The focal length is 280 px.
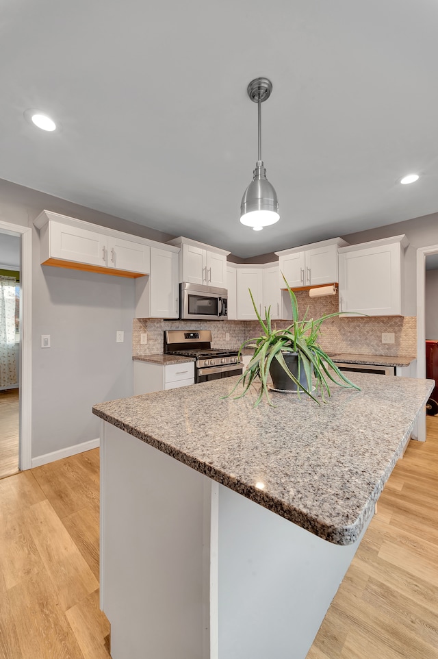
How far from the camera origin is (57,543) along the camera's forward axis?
1.59 metres

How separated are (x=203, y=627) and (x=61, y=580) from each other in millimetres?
1153

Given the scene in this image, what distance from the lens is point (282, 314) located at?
385 cm

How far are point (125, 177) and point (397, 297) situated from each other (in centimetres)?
274

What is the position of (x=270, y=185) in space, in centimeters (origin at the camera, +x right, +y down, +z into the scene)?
(26, -72, 140)

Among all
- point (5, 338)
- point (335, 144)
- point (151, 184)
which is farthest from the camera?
point (5, 338)

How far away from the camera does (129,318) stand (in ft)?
10.2

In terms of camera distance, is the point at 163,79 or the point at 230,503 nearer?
the point at 230,503

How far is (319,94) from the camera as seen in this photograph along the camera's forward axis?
1.46 metres

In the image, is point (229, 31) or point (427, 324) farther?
point (427, 324)

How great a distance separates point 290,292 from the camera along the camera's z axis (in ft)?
3.72

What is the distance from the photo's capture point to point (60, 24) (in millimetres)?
1130

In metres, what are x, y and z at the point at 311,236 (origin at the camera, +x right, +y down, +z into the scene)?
(1.19, -1.19, 3.63)

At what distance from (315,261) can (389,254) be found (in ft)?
2.52

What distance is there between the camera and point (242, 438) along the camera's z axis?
730mm

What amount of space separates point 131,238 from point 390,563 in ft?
10.1

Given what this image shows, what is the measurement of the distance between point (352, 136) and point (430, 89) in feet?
1.37

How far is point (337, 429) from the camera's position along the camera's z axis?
0.78m

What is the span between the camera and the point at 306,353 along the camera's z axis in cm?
108

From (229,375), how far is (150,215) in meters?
2.00

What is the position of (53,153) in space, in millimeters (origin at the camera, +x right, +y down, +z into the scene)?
(-1127, -1202, 1924)

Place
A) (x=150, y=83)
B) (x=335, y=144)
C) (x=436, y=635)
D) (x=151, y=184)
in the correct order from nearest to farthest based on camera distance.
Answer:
(x=436, y=635) → (x=150, y=83) → (x=335, y=144) → (x=151, y=184)

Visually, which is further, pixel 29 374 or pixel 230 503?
pixel 29 374
